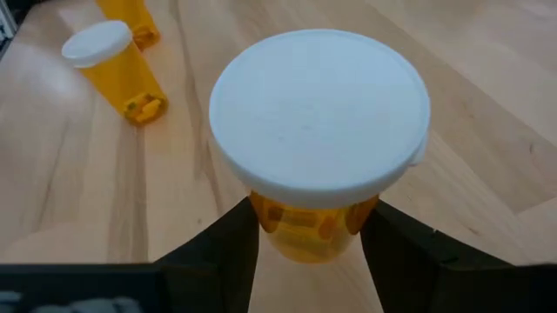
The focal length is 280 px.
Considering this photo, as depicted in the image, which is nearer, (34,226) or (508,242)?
(508,242)

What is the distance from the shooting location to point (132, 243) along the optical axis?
164mm

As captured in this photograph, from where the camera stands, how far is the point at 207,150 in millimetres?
198

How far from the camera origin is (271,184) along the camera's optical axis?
0.05 meters

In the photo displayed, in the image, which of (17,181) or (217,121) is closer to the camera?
(217,121)

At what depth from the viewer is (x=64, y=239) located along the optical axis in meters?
0.17

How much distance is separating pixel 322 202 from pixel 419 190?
12.5 cm

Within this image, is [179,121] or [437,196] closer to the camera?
[437,196]

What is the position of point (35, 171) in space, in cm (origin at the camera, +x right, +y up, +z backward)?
(-18.8, -1.1, -21.5)

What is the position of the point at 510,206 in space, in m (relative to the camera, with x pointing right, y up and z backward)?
(0.116, -0.024, -0.140)

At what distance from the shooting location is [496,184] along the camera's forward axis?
0.15 meters

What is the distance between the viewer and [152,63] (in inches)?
11.10

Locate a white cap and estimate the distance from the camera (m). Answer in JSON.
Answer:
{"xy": [319, 114], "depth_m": 0.055}

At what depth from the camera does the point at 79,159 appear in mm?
215

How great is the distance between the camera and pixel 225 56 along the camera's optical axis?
0.27 meters

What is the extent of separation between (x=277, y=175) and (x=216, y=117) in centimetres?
1.8

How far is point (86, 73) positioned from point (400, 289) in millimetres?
215

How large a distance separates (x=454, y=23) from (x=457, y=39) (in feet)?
0.08
